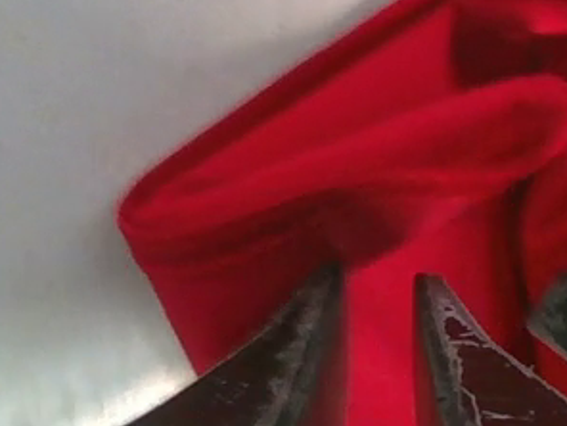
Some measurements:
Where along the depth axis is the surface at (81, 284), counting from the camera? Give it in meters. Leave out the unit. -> 0.126
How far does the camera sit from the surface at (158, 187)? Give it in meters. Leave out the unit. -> 0.127
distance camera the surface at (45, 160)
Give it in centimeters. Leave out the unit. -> 11.5
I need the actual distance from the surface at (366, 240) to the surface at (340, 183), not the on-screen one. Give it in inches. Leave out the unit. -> 0.6
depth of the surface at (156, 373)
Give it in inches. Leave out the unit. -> 5.5
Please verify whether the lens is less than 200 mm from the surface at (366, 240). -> Yes
